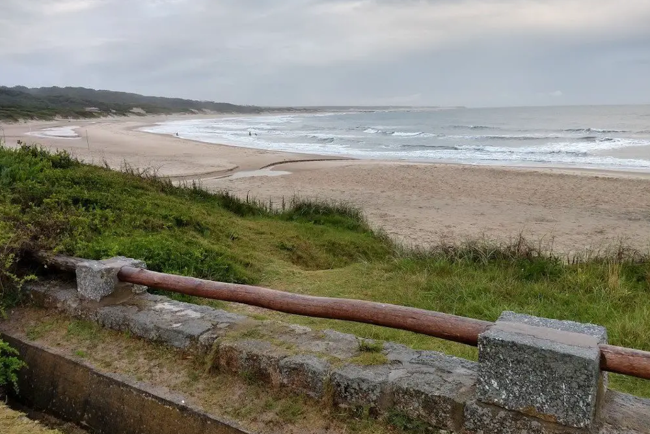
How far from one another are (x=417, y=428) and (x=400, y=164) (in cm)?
1985

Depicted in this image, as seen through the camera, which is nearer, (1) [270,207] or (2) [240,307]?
(2) [240,307]

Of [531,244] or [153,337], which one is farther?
[531,244]

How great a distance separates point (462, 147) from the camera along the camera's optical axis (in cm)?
3294

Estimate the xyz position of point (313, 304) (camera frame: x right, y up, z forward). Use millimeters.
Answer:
(-72, -574, 3201)

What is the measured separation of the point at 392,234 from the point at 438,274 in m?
3.76

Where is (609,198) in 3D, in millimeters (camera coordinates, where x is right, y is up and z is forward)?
(8432, 550, 14359)

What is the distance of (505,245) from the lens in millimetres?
7268

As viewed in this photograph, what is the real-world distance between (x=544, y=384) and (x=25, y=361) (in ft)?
11.8

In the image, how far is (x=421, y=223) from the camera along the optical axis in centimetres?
1096

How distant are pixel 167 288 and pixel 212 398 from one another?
1095mm

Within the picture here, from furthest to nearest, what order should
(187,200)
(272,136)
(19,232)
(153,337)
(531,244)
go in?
(272,136), (187,200), (531,244), (19,232), (153,337)

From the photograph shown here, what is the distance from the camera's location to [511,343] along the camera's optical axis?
7.66 ft

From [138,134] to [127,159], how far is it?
15.8 meters

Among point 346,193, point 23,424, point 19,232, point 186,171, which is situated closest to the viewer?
point 23,424

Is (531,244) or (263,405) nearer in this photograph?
(263,405)

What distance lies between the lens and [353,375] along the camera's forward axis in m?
2.83

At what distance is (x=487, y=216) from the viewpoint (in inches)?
472

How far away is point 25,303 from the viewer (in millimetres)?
4227

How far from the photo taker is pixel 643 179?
1770 centimetres

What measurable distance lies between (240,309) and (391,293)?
176cm

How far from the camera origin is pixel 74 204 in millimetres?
6312

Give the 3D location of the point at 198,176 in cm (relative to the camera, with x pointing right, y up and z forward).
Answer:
(-456, 144, 1749)
